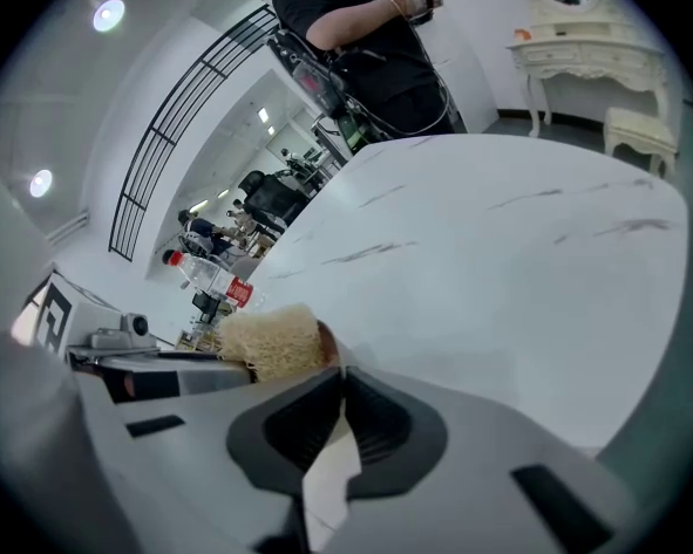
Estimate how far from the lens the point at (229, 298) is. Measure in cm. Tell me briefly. Depth: 34.7 centimeters.
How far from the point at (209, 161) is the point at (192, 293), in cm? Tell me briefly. It comes to 310.8 centimeters.
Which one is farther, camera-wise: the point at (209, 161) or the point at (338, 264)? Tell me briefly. The point at (209, 161) is further.
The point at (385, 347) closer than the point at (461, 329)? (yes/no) no
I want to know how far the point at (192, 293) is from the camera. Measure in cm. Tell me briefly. Roughly 352.3 centimeters from the viewpoint.
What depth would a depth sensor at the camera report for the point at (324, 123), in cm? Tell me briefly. That's 200.1 centimeters.
